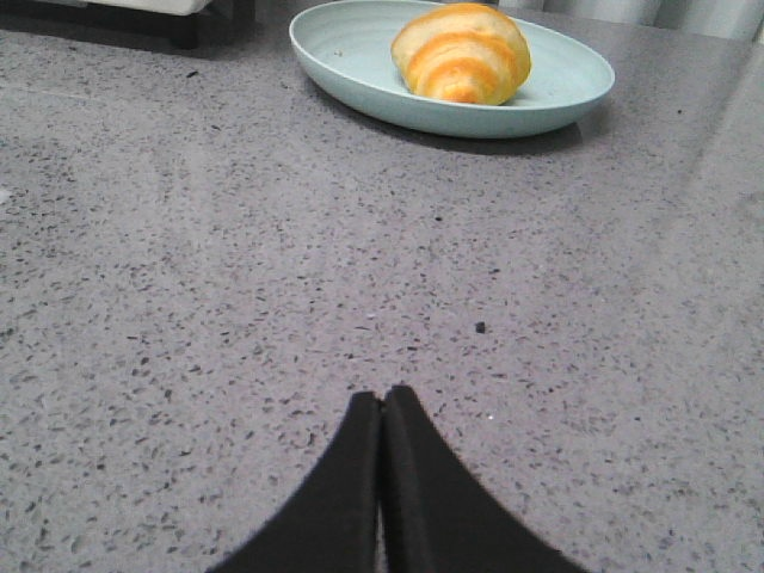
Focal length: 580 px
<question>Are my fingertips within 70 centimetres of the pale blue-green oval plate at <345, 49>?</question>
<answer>Yep.</answer>
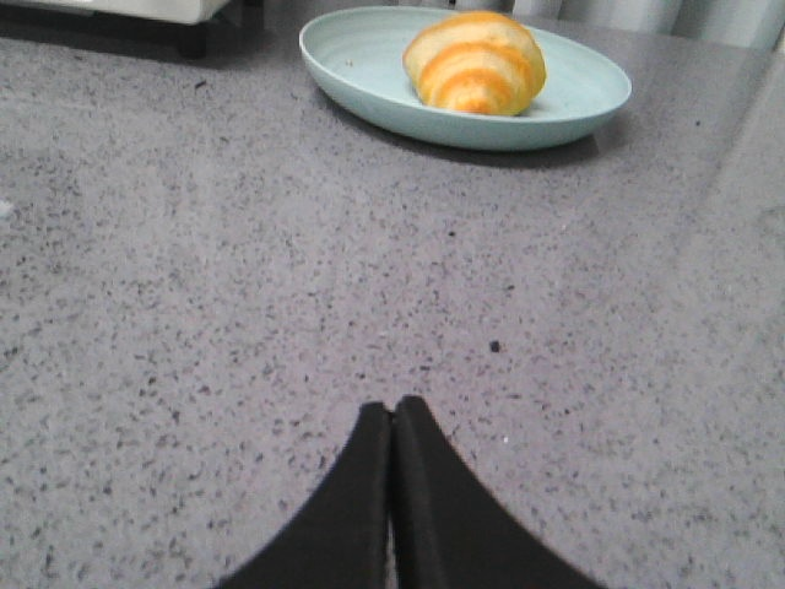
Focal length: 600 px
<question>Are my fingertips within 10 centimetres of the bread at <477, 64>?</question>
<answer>Nope.</answer>
